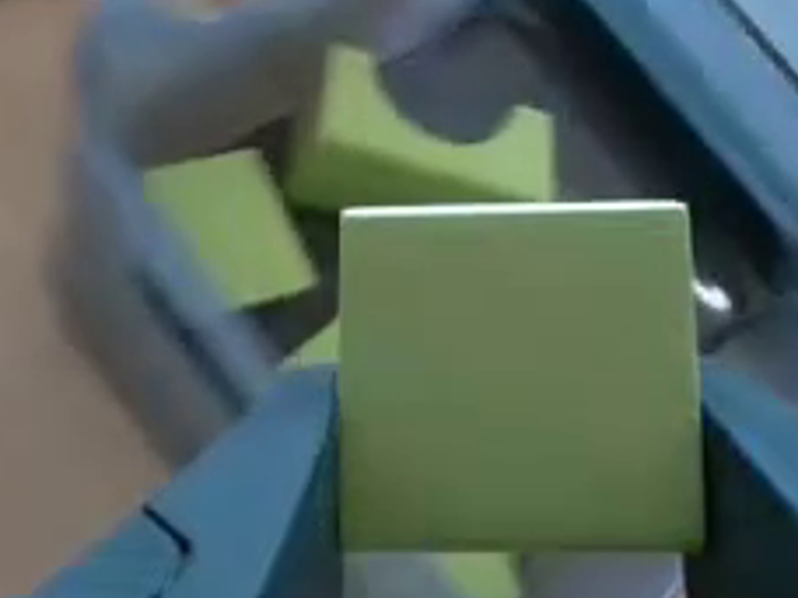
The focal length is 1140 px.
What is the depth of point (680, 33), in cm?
32.4
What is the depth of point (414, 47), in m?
0.324
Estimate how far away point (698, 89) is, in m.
0.327
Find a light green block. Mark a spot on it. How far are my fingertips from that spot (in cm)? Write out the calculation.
Where the fingertips would meet: at (500, 417), depth ≈ 10.9 cm
Light green block: at (215, 197), depth ≈ 25.5 cm
Ahead = object depth − fingertip depth = 25.5 − 10.9 = 14.6 cm
Right of the fingertips ≈ -5.0 cm
Down from the fingertips ≈ -2.4 cm
Straight-line distance = √(ahead² + right² + down²) = √(14.6² + (-5.0)² + (-2.4)²) = 15.6 cm
